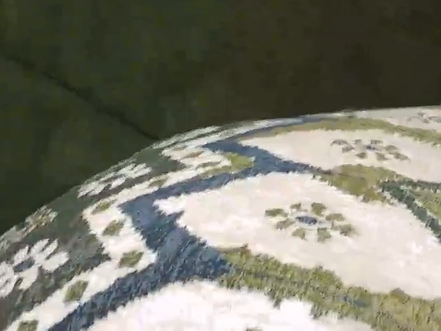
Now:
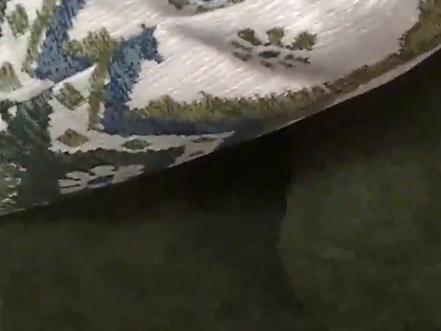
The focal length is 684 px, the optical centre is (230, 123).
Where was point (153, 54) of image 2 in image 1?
out of view
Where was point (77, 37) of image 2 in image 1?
out of view
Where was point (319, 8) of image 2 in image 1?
out of view
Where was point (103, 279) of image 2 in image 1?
out of view
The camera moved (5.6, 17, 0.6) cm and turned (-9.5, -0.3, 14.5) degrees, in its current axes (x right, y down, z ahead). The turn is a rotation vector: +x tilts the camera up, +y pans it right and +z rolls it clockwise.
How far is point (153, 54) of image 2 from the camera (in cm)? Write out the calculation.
Match in image 1: out of view, so can't triangulate
Depth by eye: about 28.8 cm
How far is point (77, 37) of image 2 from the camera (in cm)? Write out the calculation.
Match in image 1: out of view, so can't triangulate
Depth by eye: about 29.5 cm
